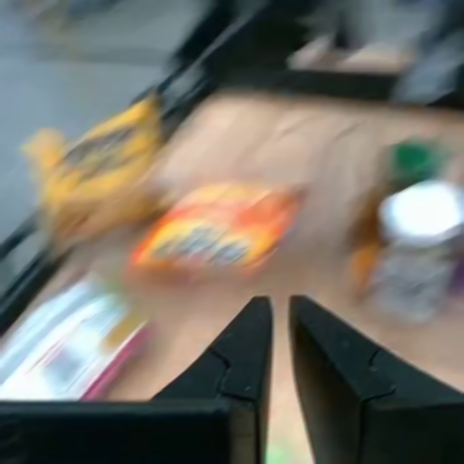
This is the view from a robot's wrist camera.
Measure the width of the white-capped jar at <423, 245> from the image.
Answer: approximately 0.047m
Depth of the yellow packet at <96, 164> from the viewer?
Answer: approximately 0.388m
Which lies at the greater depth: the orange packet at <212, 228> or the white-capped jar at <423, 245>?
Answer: the orange packet
